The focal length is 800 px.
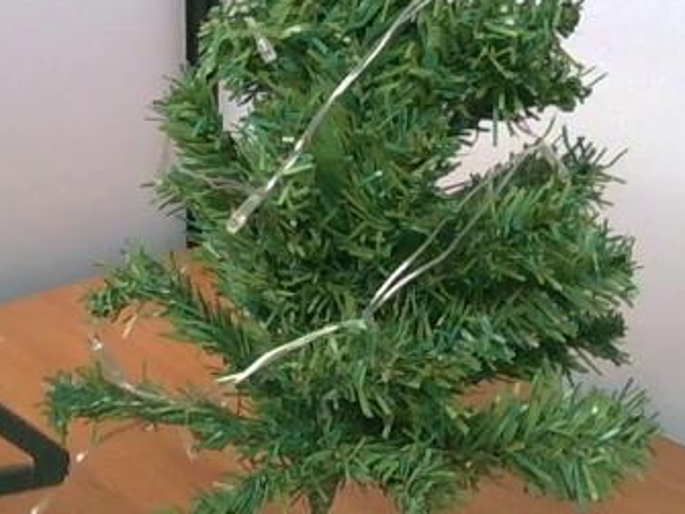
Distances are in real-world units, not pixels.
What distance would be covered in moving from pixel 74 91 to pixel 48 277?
21.1 cm

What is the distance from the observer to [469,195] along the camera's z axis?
28.7 cm

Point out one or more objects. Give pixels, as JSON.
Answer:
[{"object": "thin silver light wire", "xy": [350, 82]}]

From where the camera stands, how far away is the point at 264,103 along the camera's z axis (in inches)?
10.88

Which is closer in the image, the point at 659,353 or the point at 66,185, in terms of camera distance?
the point at 659,353

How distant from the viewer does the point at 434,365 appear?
0.866ft

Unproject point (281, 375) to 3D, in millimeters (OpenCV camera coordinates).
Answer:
(-28, 54, 360)

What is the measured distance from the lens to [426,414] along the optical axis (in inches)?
10.96

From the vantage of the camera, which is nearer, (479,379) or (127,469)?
(479,379)

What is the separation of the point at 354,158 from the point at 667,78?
0.42 m

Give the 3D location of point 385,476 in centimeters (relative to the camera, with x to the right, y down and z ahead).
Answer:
(1.5, 7.8, 28.2)

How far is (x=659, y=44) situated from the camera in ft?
2.06

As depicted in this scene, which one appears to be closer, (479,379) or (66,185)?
(479,379)

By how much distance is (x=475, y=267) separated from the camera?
313 millimetres

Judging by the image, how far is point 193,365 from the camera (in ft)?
2.33

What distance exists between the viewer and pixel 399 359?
10.15 inches

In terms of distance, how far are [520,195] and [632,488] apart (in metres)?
0.40

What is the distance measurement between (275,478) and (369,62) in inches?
7.28
